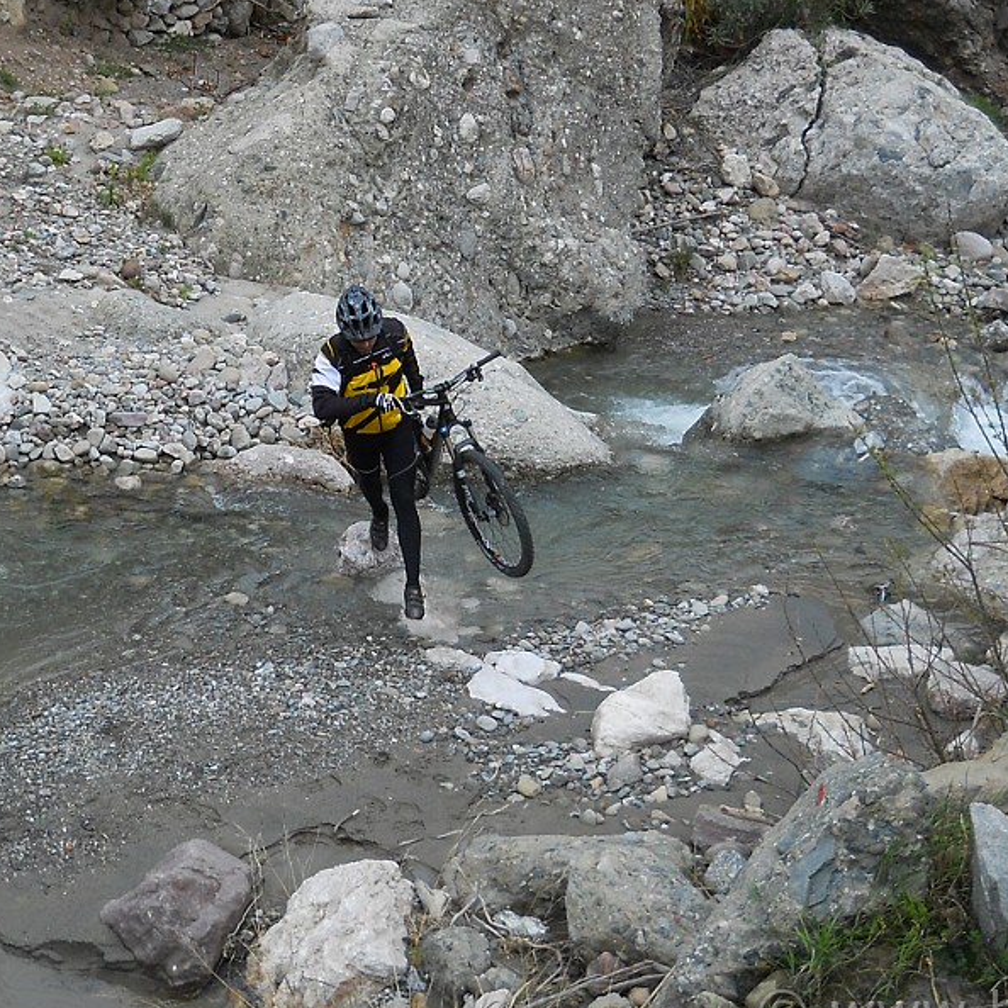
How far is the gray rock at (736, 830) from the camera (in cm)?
542.6
